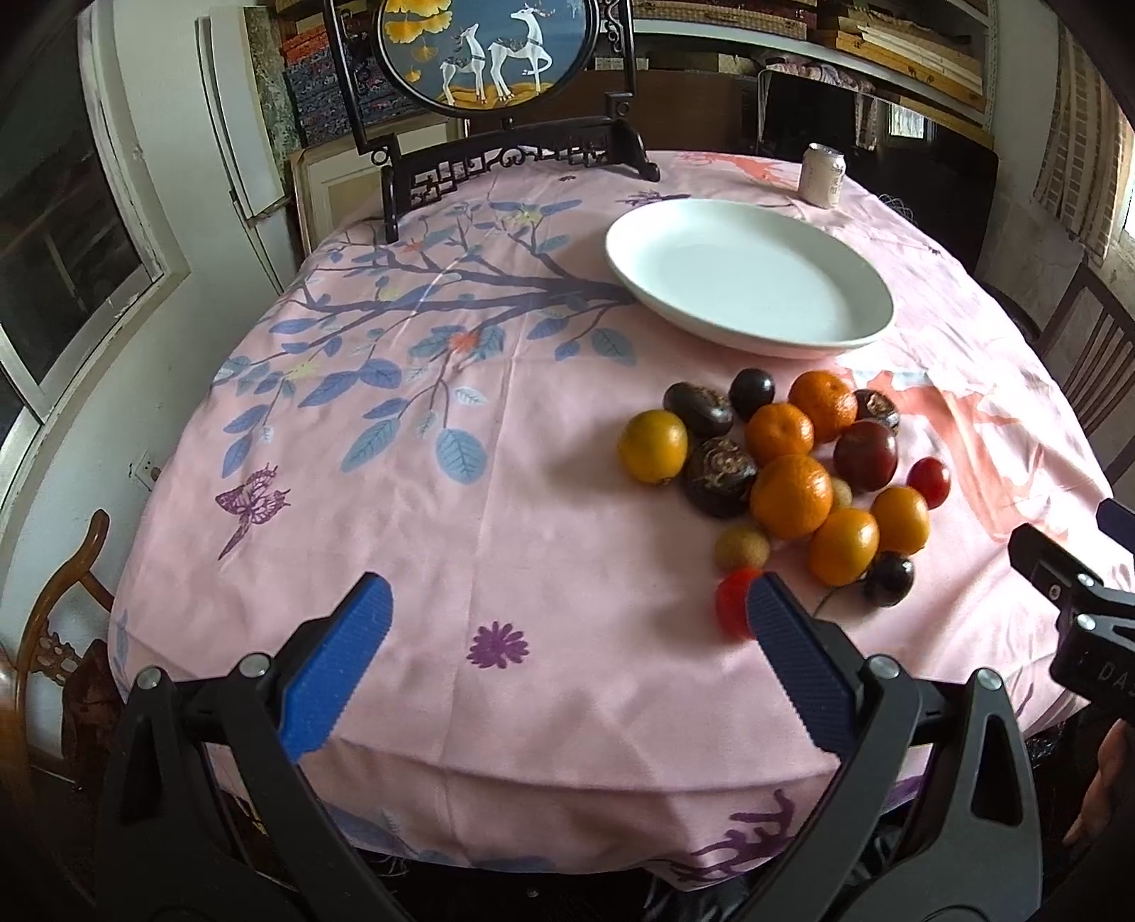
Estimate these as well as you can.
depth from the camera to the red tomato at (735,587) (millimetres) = 163
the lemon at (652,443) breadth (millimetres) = 34
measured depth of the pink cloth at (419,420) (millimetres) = 263
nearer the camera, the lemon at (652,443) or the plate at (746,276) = lemon
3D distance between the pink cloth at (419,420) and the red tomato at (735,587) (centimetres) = 20
